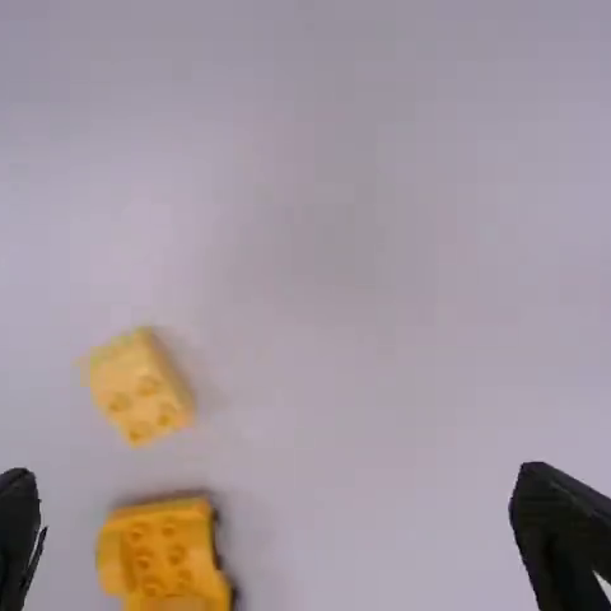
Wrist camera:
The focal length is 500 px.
Q: With y measured upward from the image's bottom edge, which of the studded yellow block at (140, 386) or the car assembly comes first when sorting by y descending?
Options: the car assembly | the studded yellow block
A: the studded yellow block
Q: If we cropped this photo down to only its right half, would the car assembly still be in it?
Options: yes | no
A: no
Q: The studded yellow block at (140, 386) lands on which side, left or right, if the image is flipped top-to-bottom?
Options: right | left
A: left
